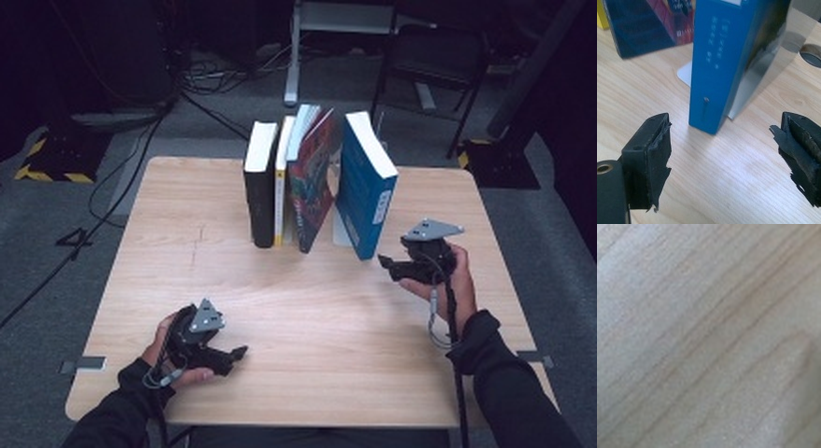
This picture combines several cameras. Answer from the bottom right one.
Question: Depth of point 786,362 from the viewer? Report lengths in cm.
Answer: 10.8 centimeters

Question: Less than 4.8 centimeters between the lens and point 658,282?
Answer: No

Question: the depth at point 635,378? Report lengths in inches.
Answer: 4.0 inches

